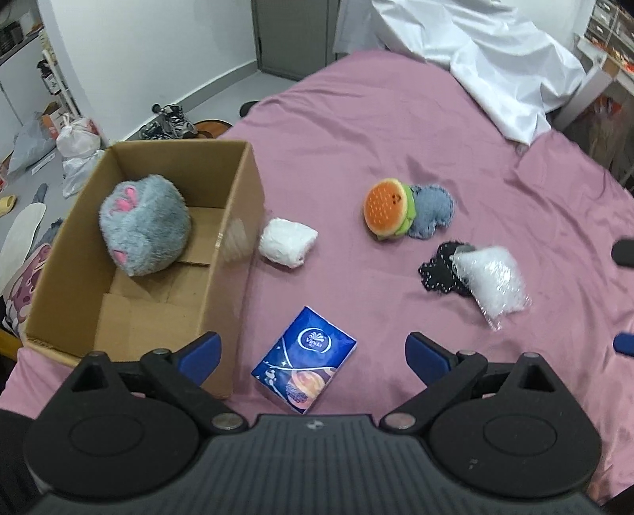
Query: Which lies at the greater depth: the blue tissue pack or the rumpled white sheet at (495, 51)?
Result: The rumpled white sheet.
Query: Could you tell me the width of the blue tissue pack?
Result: 2.7 in.
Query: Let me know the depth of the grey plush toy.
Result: 8.2 in.
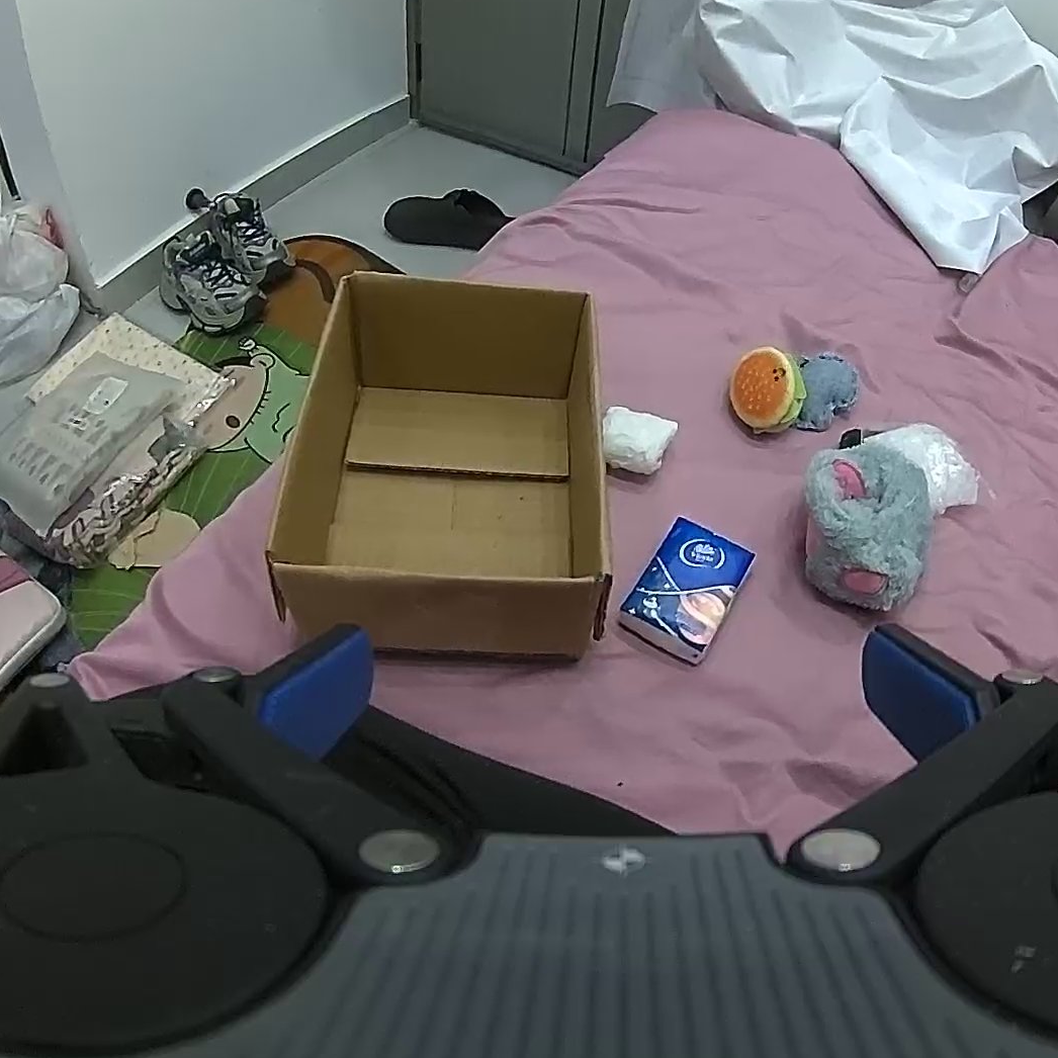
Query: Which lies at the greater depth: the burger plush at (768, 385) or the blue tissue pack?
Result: The burger plush.
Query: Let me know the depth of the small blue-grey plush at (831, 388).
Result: 19.8 in.
